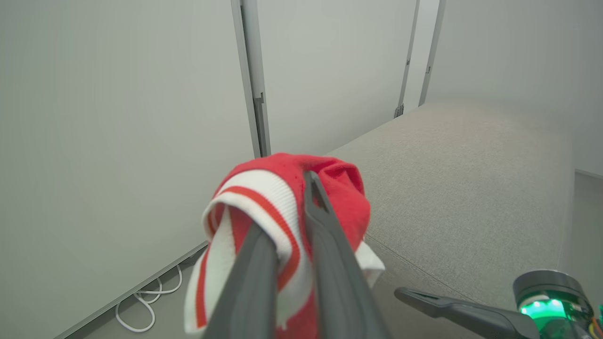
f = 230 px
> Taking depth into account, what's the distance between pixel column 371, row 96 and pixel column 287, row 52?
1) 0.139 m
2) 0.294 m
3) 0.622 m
3)
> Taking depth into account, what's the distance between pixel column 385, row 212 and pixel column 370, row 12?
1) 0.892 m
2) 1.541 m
1)
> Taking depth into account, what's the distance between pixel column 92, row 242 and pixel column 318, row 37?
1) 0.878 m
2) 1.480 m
1)
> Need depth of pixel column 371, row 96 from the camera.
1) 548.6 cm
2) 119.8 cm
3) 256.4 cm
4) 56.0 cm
2)
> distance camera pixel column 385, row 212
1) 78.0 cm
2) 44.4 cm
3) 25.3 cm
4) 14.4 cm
2)
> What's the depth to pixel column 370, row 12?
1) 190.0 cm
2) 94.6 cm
2)
